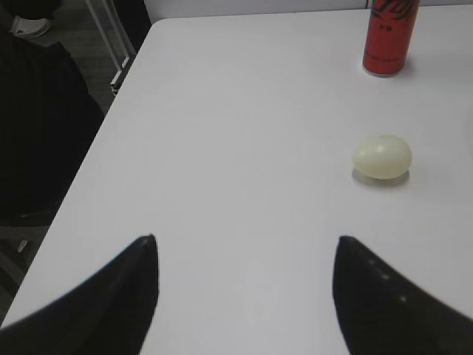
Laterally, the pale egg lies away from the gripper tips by 13.4 centimeters to the right.
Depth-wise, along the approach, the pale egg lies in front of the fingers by 22.9 centimeters.
